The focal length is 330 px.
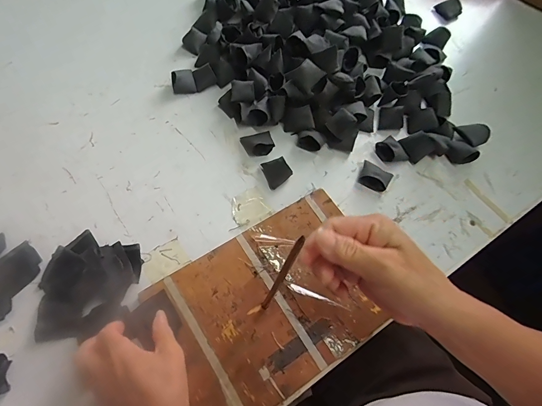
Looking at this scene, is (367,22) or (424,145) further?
(367,22)

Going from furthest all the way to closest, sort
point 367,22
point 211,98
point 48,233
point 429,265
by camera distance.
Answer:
point 367,22 → point 211,98 → point 48,233 → point 429,265

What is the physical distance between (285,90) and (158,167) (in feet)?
0.705

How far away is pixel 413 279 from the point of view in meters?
0.242

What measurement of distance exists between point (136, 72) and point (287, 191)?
0.323m

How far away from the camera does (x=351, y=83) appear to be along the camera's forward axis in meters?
0.503

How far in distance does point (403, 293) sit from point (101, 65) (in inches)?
21.66

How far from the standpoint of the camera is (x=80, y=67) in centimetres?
51.0

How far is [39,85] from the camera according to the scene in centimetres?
48.6

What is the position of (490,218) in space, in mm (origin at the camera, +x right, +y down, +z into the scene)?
(300, 21, 488)

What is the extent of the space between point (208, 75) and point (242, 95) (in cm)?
8.0

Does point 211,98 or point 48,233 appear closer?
point 48,233

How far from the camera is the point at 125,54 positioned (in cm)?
53.5

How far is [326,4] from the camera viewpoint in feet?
1.781

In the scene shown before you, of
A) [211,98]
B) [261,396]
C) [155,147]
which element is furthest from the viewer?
[211,98]

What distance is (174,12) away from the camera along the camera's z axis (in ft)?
1.949

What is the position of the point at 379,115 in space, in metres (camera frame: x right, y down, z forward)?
(0.169, -0.139, 0.539)

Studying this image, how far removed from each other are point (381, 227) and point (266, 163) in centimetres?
23.5

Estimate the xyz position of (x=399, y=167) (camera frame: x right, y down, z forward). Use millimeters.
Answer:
(185, -53, 502)

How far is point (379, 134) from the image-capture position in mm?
529

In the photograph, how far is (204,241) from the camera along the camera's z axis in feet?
1.372

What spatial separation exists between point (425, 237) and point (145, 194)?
1.259ft

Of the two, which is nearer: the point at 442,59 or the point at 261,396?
the point at 261,396
